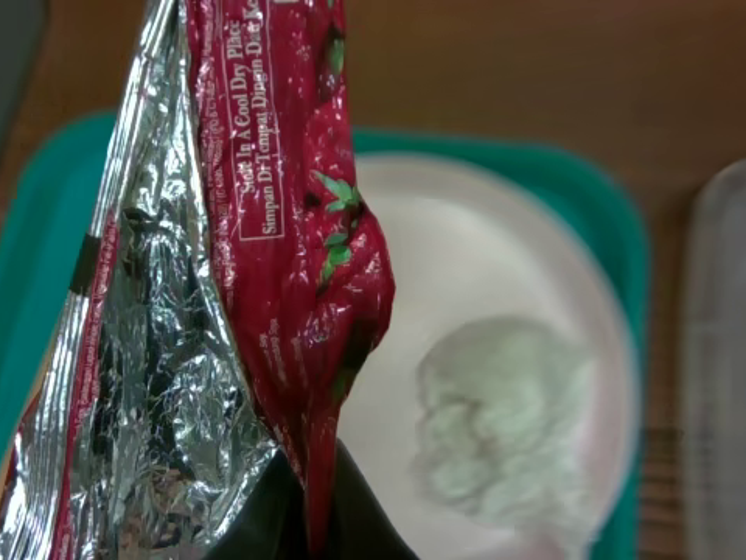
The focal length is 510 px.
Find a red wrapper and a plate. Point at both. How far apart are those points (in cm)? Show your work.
Red wrapper: pixel (300, 251), depth ≈ 8.2 cm
Plate: pixel (490, 262), depth ≈ 21.6 cm
Difference in the image plane ≈ 7.9 cm
Depth difference = 21.6 − 8.2 = 13.4 cm
Straight-line distance = √(difference in the image plane² + depth difference²) = √(7.9² + 13.4²) = 15.6 cm
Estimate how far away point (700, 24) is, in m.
0.237
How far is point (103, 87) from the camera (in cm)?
29.8
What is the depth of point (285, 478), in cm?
7.2
